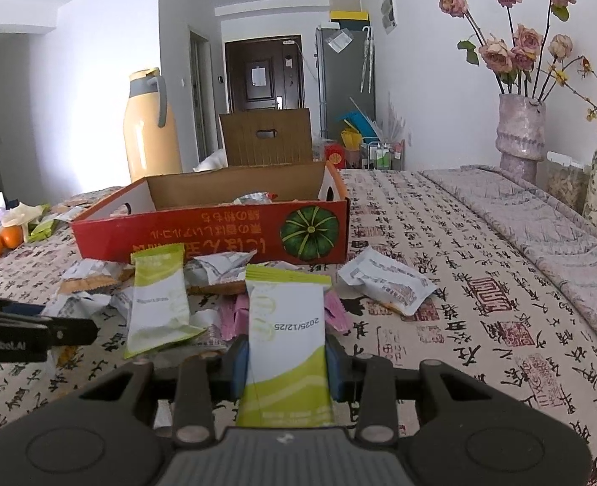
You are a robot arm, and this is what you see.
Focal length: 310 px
camera-to-folded quilted cloth at <539, 225> distance (cm): 41.0
pixel <68, 208> or pixel <390, 96> in front: pixel <68, 208>
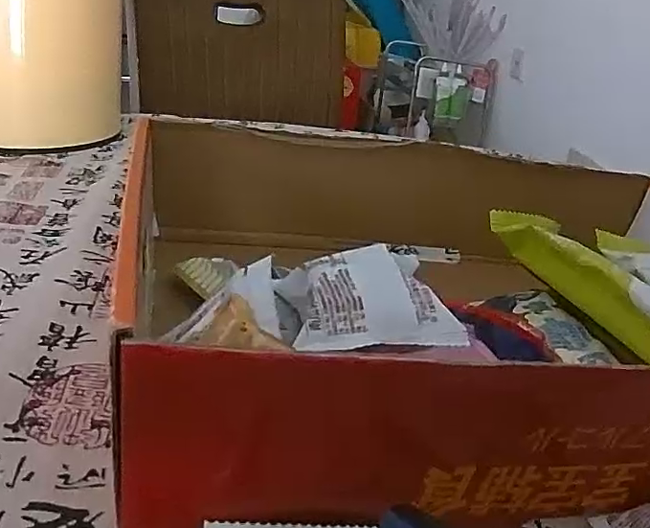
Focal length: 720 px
camera-to-red cardboard box at <455, 452> distance (cm): 19.7
pixel <243, 155> or pixel <393, 64> in front: pixel <243, 155>
